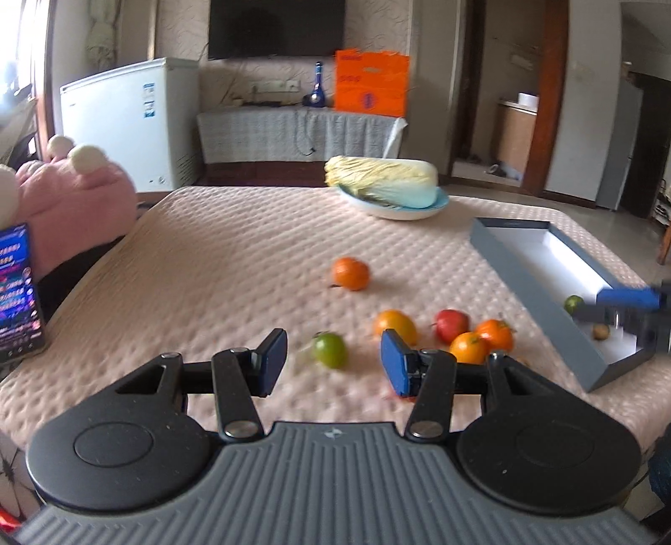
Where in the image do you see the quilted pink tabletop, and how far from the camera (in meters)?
(217, 268), 0.359 meters

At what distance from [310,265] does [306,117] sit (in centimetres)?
152.9

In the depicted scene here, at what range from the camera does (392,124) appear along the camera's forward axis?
5.488ft

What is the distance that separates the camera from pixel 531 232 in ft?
1.52

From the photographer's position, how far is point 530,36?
2.47 m

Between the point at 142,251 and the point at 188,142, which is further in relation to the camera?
the point at 188,142

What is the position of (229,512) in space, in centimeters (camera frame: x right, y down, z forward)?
(-1.7, 4.0, 3.6)

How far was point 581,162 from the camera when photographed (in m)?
2.19

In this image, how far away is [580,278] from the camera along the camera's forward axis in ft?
1.26

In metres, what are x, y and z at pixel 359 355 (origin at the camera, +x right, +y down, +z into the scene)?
(0.021, 0.081, 0.264)

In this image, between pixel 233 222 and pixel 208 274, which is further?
pixel 233 222

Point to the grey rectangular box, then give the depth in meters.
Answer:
(541, 301), 0.292 meters

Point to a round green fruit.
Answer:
(331, 348)

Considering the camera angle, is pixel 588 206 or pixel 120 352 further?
pixel 588 206

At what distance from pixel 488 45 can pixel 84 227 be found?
3962 millimetres

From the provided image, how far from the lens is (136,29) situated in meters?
1.49

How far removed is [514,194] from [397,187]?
251.6 cm

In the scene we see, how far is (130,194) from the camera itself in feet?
1.29

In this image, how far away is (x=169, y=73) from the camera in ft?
4.25

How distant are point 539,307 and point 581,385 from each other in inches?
4.16
